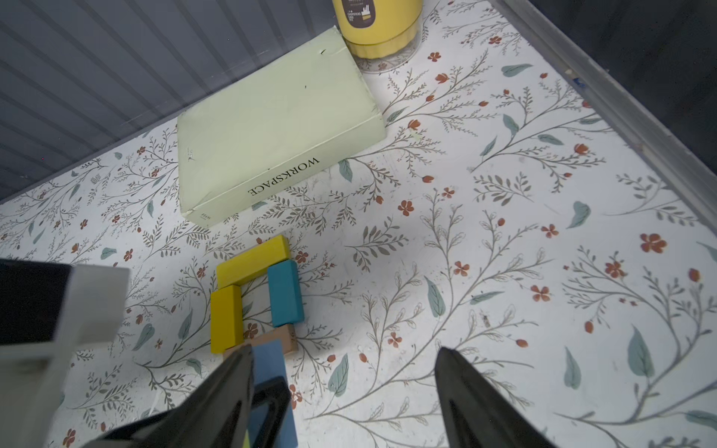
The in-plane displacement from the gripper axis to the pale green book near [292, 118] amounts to 7 centimeters to the left and 5 centimeters up.
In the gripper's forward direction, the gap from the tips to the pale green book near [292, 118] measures 28 centimeters.
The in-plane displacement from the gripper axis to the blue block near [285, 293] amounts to 7 centimeters to the left and 9 centimeters down.
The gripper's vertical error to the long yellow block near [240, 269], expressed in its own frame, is 9 centimeters down.
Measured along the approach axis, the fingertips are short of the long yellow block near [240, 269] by 17 centimeters.
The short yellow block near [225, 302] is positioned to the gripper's left.
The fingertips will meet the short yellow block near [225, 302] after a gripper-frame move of 14 centimeters to the left, 11 centimeters down and 15 centimeters forward.
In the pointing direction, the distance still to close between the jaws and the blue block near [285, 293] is 14 centimeters.
